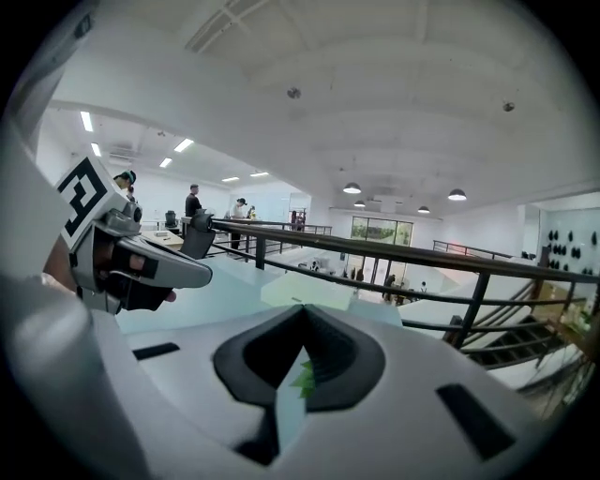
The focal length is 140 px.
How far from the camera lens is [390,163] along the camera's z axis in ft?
13.433

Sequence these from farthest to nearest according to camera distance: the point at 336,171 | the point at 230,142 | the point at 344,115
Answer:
the point at 336,171 → the point at 344,115 → the point at 230,142

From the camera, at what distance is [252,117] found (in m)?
2.127

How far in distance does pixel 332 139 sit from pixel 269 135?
1906mm

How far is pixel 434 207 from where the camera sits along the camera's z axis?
16.549 feet

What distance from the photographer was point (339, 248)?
0.738m

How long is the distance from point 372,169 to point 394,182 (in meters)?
1.328

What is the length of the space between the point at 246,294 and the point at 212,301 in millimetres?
143

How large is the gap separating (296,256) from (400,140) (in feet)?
14.635

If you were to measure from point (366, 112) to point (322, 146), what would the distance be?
1.826m

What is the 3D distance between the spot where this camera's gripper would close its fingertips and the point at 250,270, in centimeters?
81.9

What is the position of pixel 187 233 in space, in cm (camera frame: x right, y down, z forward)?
(-117.0, -3.3, 117.0)

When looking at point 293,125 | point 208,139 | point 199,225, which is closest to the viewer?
point 199,225

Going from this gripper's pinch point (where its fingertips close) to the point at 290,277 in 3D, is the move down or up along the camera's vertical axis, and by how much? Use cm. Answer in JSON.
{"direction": "down", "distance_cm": 13.9}

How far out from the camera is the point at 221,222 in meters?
1.139

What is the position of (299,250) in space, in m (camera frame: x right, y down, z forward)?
(-0.207, 0.476, 4.931)

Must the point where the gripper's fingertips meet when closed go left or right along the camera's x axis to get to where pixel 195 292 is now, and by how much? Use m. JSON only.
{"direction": "left", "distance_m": 0.457}

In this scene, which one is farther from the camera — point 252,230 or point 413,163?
point 413,163

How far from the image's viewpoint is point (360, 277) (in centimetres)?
758.1

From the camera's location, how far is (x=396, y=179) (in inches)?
192.82

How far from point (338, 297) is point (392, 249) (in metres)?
0.357

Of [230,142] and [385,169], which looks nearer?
[230,142]

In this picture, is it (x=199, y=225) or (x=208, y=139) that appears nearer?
(x=199, y=225)

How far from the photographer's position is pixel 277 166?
324.1 centimetres

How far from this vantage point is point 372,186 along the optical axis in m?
5.959

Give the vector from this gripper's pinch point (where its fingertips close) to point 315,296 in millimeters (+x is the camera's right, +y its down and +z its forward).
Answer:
(44, 169, 395)

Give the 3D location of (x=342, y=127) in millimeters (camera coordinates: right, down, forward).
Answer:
(944, -2803, 2995)
